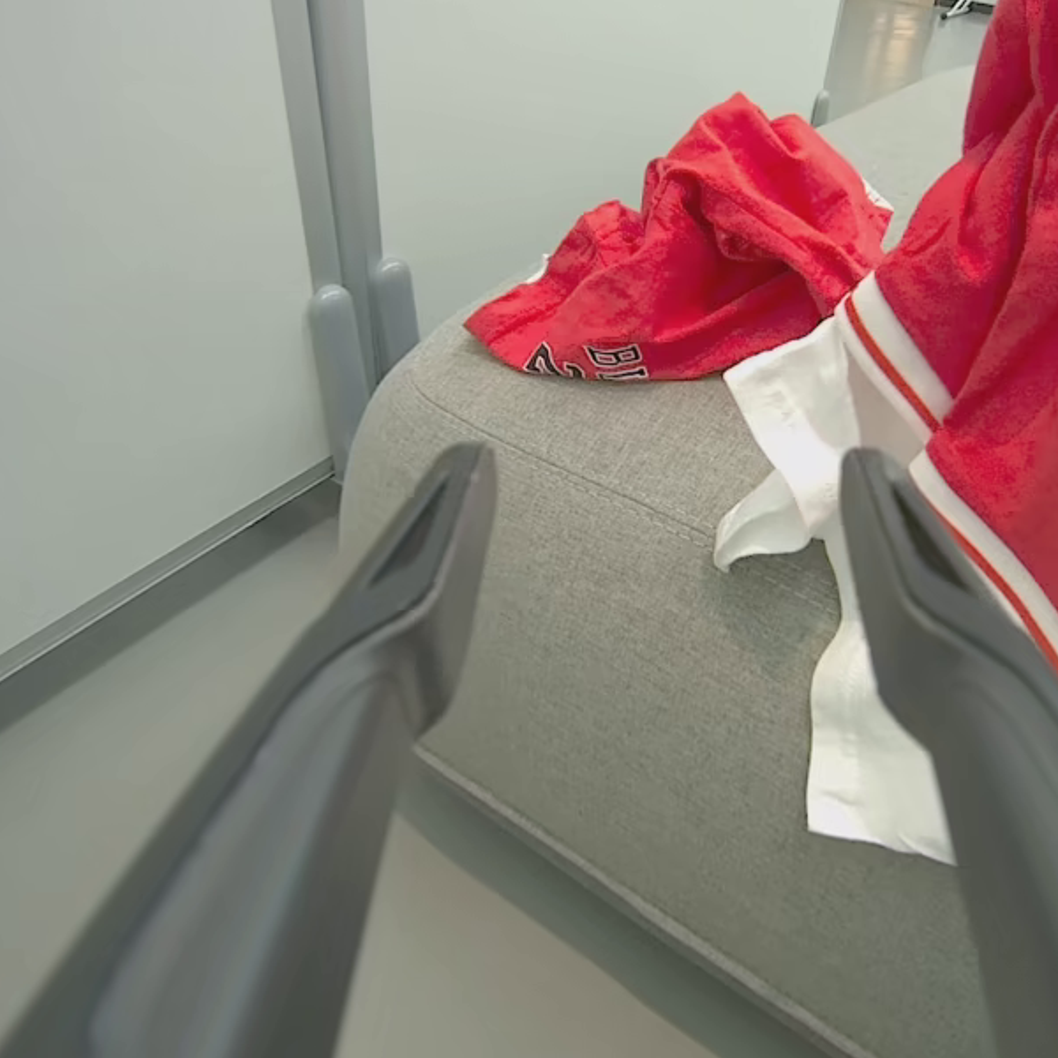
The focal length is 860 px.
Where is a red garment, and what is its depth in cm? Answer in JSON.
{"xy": [693, 263], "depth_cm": 38.6}
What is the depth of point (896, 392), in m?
0.269
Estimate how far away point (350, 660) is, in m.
0.073
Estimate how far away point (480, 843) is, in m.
0.570
